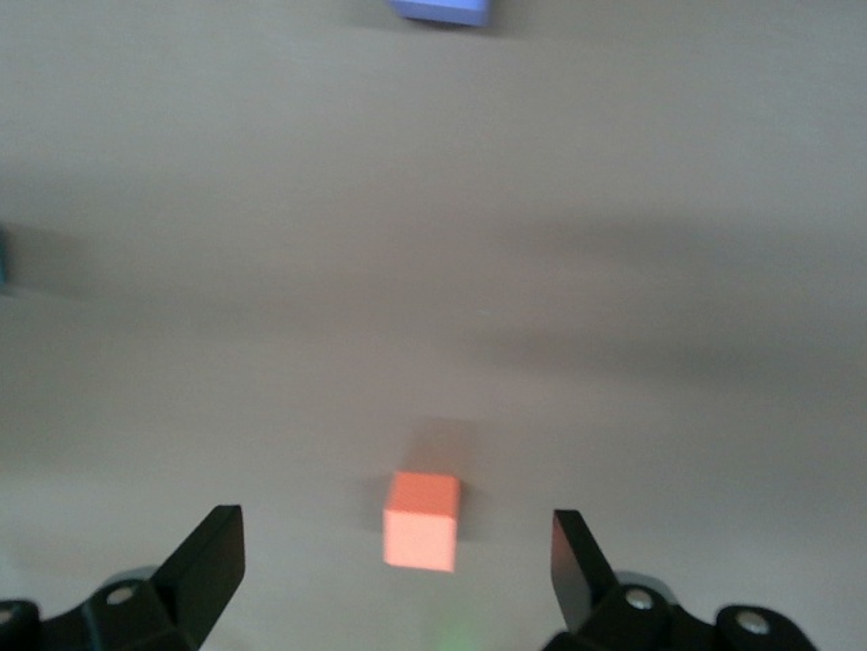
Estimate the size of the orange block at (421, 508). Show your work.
True size ≈ 8.5 cm
Opposite edges: (417, 567), (424, 474)
Size in pixels = √((424 − 417)² + (567 − 474)²) = 93 px
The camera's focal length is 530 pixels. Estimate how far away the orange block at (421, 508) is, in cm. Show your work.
Depth = focal length × true size ÷ size in pixels = 530 × 8.5 ÷ 93 = 48.4 cm
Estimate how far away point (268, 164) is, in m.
0.42
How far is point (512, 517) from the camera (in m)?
0.53
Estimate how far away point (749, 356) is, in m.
0.45
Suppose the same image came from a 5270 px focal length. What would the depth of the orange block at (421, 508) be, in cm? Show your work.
Depth = focal length × true size ÷ size in pixels = 5270 × 8.5 ÷ 93 = 481.7 cm
